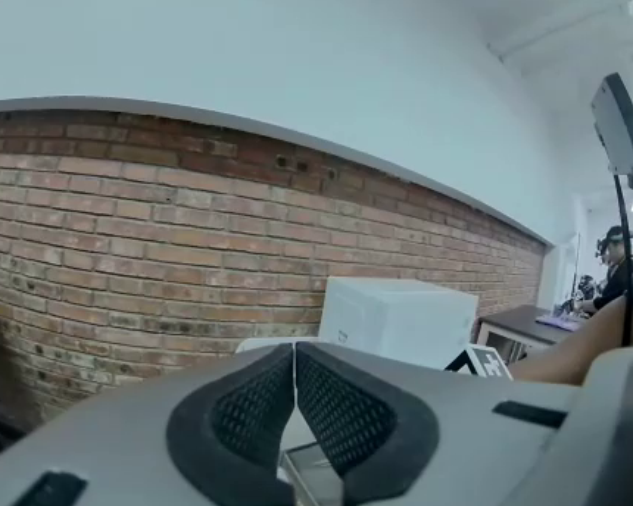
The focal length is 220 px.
<question>How far away does pixel (248, 272) sit from the point where this was shot? (in inches)</question>
<answer>~28.1 inches</answer>
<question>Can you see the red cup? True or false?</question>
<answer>false</answer>
